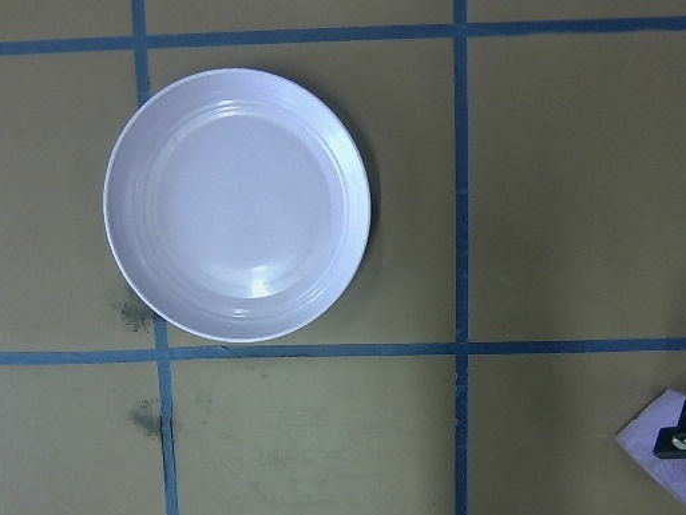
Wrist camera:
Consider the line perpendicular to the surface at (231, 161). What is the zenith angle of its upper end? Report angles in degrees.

Roughly 3°

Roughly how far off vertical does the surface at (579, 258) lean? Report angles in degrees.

Roughly 90°

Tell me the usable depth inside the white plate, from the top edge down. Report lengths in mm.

Roughly 21 mm

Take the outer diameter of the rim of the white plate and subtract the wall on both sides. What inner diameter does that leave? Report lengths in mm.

Roughly 189 mm

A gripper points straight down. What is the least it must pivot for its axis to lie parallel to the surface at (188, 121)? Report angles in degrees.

Roughly 64°

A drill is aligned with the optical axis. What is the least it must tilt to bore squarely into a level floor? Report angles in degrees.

Roughly 5°

